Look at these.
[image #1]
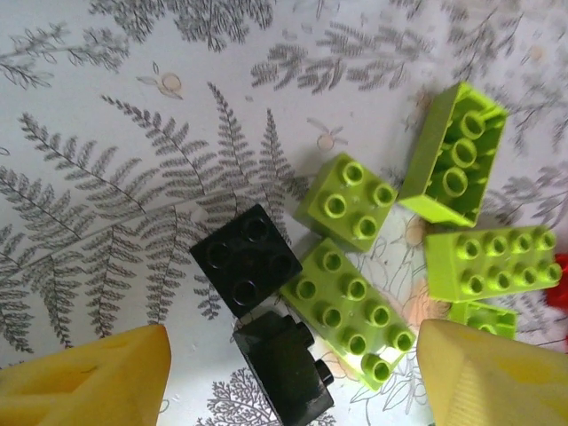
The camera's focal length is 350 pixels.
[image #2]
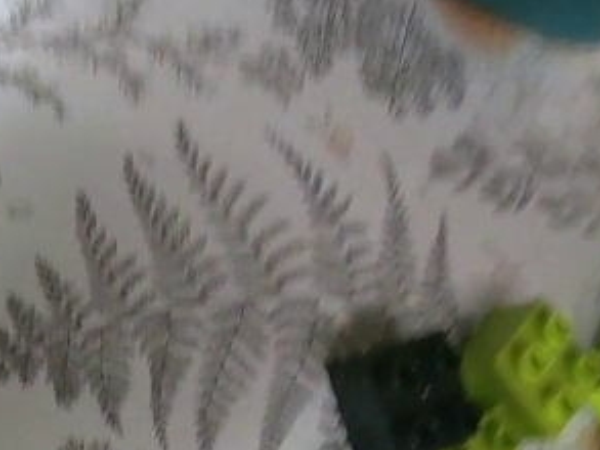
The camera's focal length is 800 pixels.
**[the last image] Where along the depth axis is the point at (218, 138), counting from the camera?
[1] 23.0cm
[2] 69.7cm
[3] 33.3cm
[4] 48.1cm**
1

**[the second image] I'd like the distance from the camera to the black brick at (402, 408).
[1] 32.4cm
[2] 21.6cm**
2

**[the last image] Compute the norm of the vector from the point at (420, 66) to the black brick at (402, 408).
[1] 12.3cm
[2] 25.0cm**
1

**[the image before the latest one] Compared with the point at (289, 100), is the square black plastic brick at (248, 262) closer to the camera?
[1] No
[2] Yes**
2

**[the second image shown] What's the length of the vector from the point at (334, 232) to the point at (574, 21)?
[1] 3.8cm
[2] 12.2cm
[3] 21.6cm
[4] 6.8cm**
2

